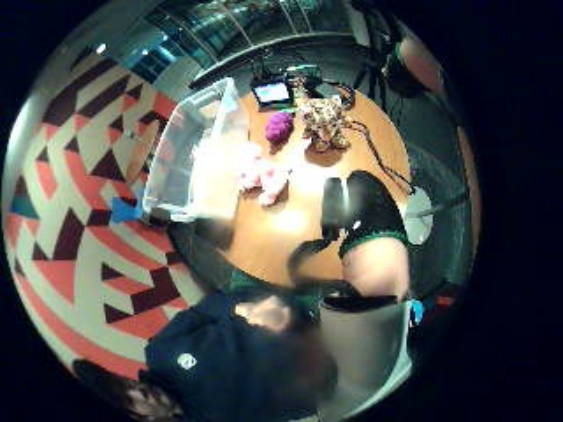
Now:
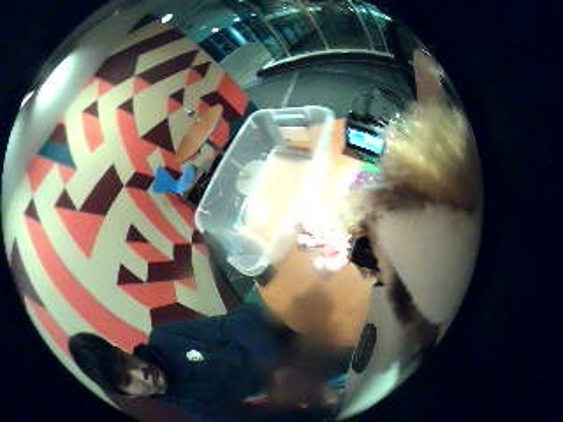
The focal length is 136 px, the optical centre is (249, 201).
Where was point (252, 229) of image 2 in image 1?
[201, 203]
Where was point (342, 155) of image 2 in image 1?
[258, 113]
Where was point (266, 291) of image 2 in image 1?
[231, 253]
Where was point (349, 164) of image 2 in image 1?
[265, 116]
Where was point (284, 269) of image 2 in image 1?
[238, 226]
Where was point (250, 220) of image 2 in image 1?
[198, 196]
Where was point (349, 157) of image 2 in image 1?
[264, 112]
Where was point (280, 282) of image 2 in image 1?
[240, 239]
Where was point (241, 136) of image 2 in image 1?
[170, 125]
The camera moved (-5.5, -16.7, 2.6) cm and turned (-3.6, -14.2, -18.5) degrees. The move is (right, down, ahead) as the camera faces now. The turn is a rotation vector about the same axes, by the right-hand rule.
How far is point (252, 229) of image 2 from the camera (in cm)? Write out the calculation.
Same point in image 1: (201, 203)
Lens distortion: small
Without the rotation = (201, 203) rotated by (3.6, 14.2, 18.5) degrees = (239, 185)
Shift in y = 185 - 229 = -44 px
Pixels from centre = 185 - 201 = -16 px
Depth = (focal length * move down - pixels from centre * move ahead) / shift = (136 * (-16.7) - (-16) * 2.6) / (-44) = (-2271.2 - (-41.6)) / (-44) = -2229.6 / (-44) = 50.7 cm
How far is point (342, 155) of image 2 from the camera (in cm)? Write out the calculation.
Same point in image 1: (258, 113)
Lens distortion: too large to triangulate
Depth by eye: about 39.1 cm
